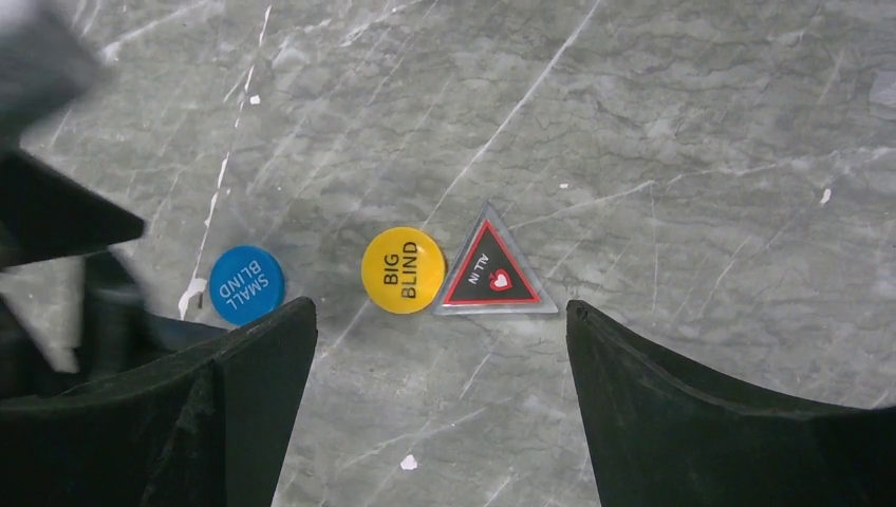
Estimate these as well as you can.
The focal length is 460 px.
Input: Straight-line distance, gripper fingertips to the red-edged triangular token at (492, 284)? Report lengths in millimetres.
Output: roughly 105 millimetres
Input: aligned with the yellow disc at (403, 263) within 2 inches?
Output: no
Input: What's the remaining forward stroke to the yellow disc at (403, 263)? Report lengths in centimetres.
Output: roughly 8.3 centimetres
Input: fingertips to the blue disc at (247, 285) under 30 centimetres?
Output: yes
